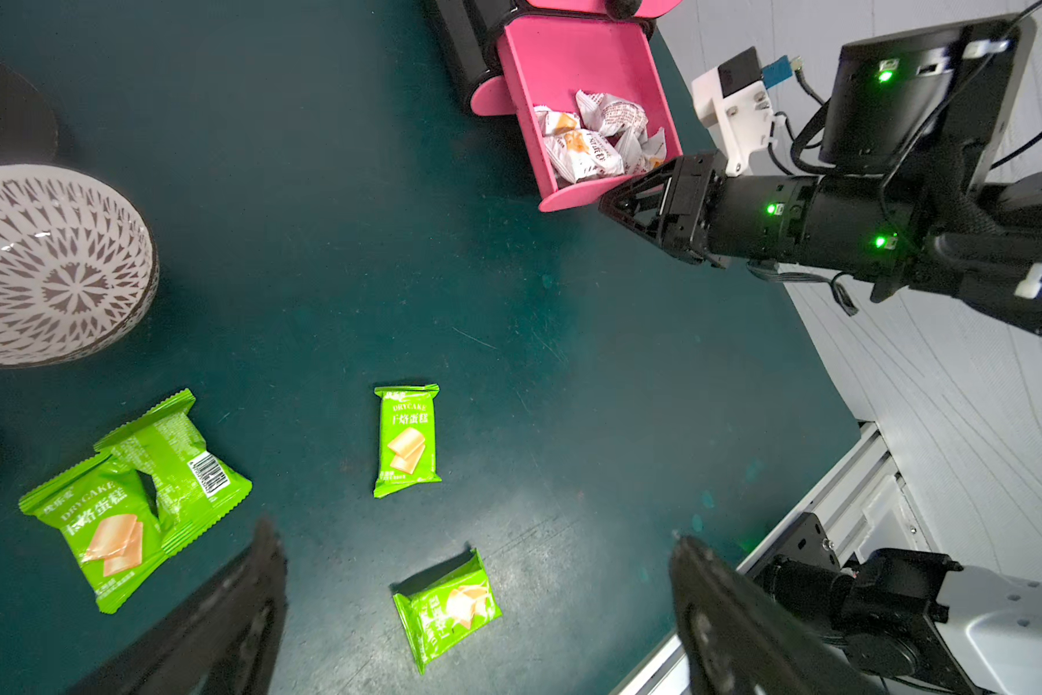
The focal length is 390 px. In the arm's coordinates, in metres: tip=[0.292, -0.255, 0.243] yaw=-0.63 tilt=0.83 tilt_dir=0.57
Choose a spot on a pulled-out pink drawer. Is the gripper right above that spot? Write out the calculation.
Pulled-out pink drawer: at (580, 59)
Where the gripper would land: (372, 491)
Offset right in the picture ≈ 0.155 m
Offset up in the picture ≈ 0.362 m
Picture right, in the arm's axes = (cos(yaw), sin(yaw)) = (cos(-0.63), sin(-0.63)) = (0.808, -0.589)
Picture up, in the arm's axes = (-sin(yaw), cos(yaw)) = (0.589, 0.808)
Move = offset right · picture right + offset up · picture up = 0.155 · (0.808, -0.589) + 0.362 · (0.589, 0.808) = (0.338, 0.201) m
Goal = tip + move = (0.292, -0.255) + (0.338, 0.201) = (0.630, -0.054) m
Length of the move = √(0.338² + 0.201²) = 0.393 m
Lined up (within 0.02 m)? 0.393 ≥ 0.02, so no
